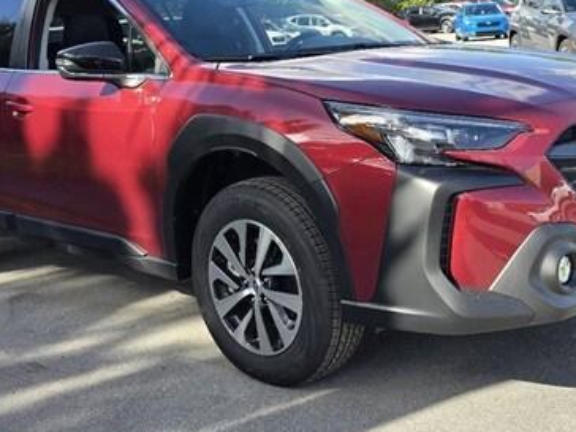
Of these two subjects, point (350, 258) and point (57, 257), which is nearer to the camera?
point (350, 258)

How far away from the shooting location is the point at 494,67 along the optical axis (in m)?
3.81

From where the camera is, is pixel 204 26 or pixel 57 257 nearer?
pixel 204 26

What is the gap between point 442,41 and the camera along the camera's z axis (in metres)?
4.79

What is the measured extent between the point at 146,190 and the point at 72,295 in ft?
4.68

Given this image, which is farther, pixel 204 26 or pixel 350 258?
pixel 204 26

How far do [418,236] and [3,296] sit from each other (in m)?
2.99

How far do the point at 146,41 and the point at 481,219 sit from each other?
5.92 feet

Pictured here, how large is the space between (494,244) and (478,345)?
1.12 m

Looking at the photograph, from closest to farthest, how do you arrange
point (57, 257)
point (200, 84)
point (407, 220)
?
1. point (407, 220)
2. point (200, 84)
3. point (57, 257)

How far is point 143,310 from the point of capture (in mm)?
4914

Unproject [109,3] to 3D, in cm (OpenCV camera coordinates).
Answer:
(-84, -100, 438)

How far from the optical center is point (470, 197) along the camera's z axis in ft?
10.3

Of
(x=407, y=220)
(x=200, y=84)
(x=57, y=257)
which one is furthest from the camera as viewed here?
(x=57, y=257)

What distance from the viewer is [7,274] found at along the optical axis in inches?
228

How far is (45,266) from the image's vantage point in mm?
5918

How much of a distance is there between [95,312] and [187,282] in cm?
71

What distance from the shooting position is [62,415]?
3.71 meters

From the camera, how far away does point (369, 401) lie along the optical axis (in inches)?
144

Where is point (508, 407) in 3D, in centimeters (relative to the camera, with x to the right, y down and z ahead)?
(82, 71, 357)

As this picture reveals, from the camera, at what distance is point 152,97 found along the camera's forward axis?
4.01 metres

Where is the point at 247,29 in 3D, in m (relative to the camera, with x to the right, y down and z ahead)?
(-0.19, -0.86, 4.30)

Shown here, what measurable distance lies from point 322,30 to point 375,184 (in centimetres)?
148
